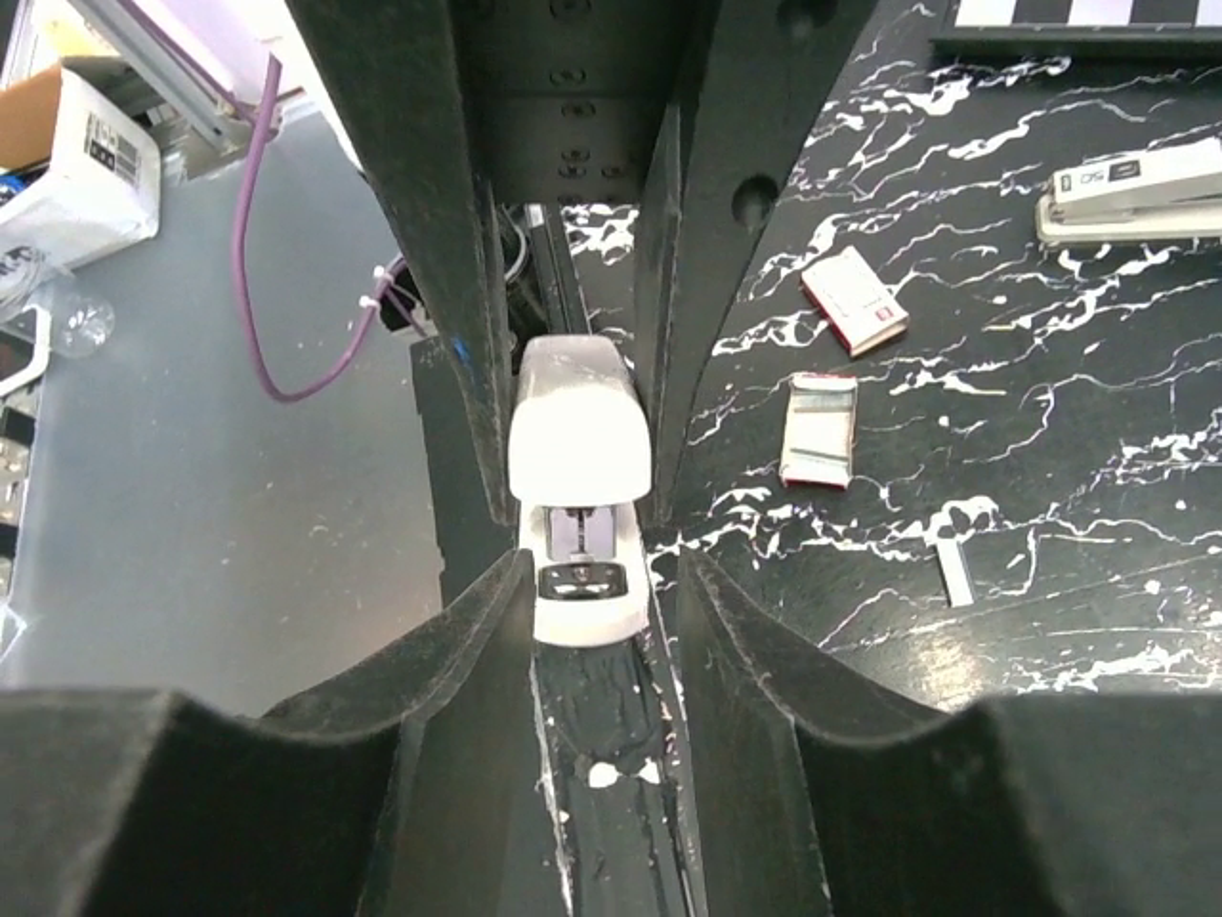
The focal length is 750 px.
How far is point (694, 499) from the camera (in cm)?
47.1
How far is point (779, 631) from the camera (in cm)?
9.8
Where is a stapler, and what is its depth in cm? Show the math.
Position in the image: (1152, 195)
Edges: (1127, 156), (1133, 241)
Size in the image = √((1133 - 1127)² + (241 - 156)²) = 85 px
Real size ≈ 5.2 cm
Depth = focal length · real size / size in the image = 750 · 5.2 / 85 = 45.9 cm
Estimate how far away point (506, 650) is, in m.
0.108
